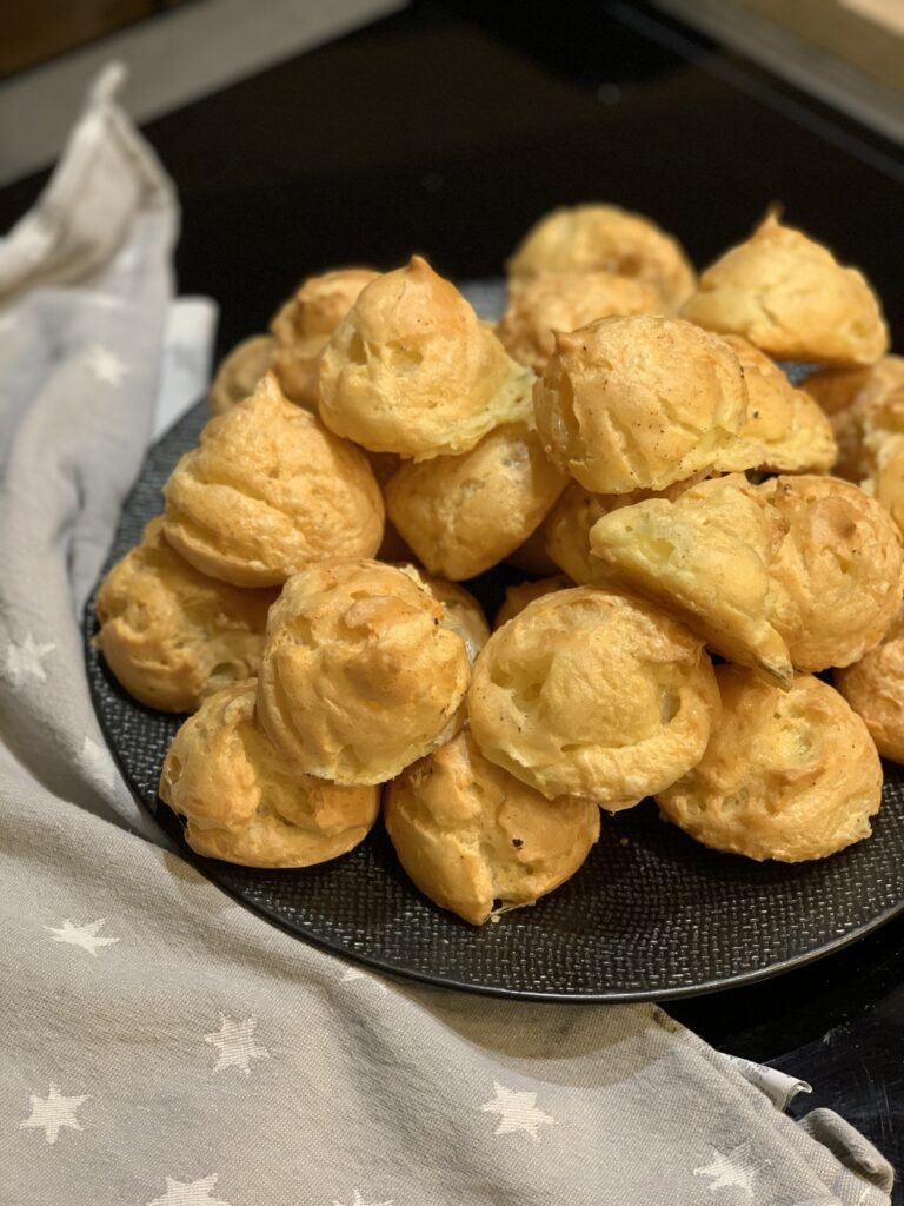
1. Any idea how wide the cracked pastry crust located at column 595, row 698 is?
2.1in
